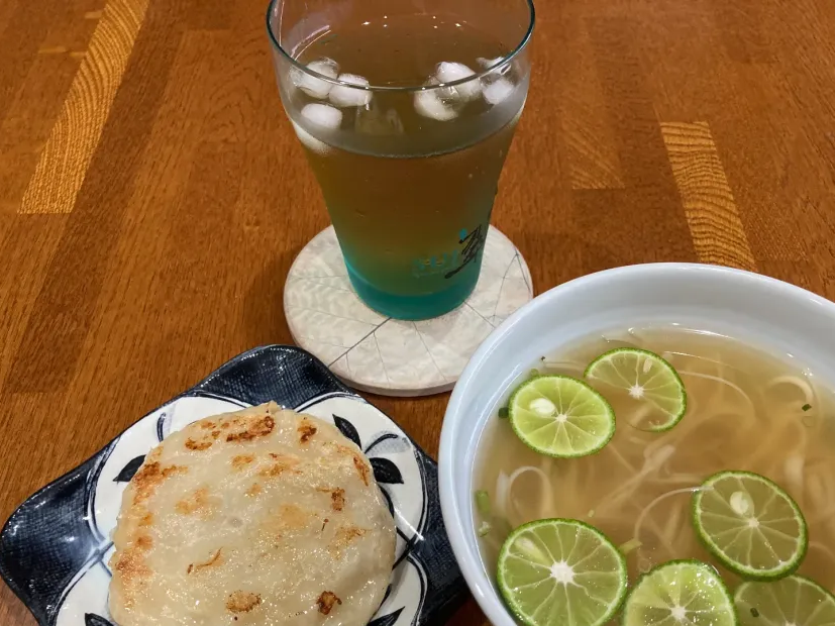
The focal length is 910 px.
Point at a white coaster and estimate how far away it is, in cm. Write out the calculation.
Location: (393, 338)
Endpoints: (288, 324), (532, 296)
Span in pixels = √((532 − 288)² + (324 − 296)²) = 246 px
Real span ≈ 10.2 cm
Distance from the camera = focal length × real span / span in pixels = 910 × 10.2 / 246 = 37.7 cm
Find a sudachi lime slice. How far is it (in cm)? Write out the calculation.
Location: (561, 578)
Endpoints: (500, 550), (620, 604)
Span in pixels = √((620 − 500)² + (604 − 550)²) = 132 px
Real span ≈ 3.7 cm
Distance from the camera = focal length × real span / span in pixels = 910 × 3.7 / 132 = 25.5 cm
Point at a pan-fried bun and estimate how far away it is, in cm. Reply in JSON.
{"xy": [248, 549], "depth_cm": 29.3}
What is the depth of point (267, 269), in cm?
39.5
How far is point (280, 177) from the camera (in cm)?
42.9
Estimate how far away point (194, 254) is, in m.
0.40
